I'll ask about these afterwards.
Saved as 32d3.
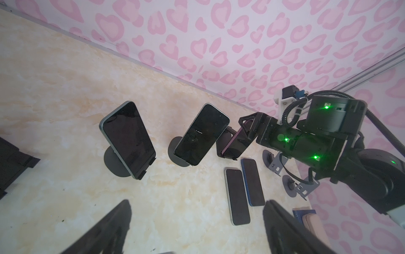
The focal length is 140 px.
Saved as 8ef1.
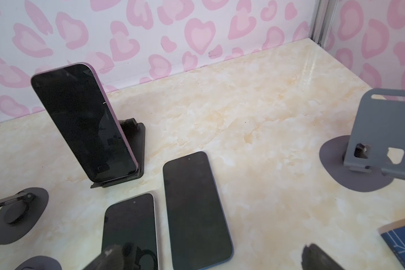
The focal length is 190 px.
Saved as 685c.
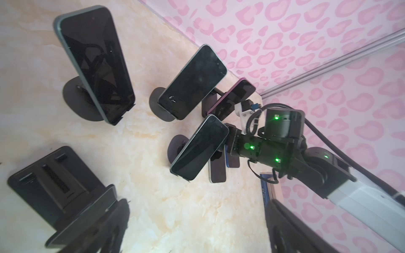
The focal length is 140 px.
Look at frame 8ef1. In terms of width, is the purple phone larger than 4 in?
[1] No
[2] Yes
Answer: 1
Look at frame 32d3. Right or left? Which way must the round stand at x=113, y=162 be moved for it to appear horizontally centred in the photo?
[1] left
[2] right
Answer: 2
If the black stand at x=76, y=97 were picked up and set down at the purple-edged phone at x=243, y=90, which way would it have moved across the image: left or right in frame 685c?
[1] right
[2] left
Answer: 1
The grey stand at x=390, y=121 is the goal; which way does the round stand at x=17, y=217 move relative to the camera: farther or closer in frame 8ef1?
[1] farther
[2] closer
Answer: 2
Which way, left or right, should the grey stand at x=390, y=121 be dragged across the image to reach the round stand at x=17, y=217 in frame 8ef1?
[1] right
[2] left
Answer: 2
